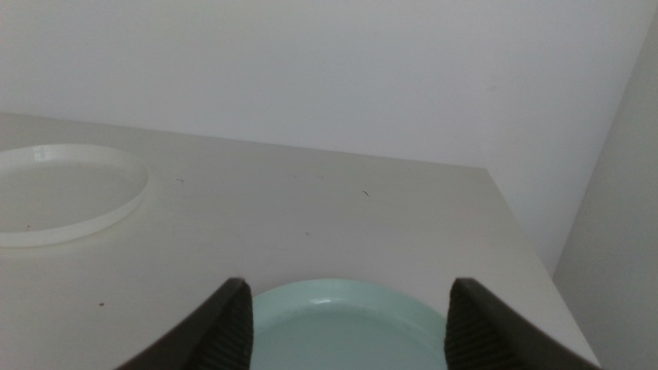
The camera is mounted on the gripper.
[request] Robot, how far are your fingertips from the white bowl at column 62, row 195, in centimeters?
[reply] 44.7
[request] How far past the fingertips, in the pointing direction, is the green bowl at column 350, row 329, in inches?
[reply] 7.2
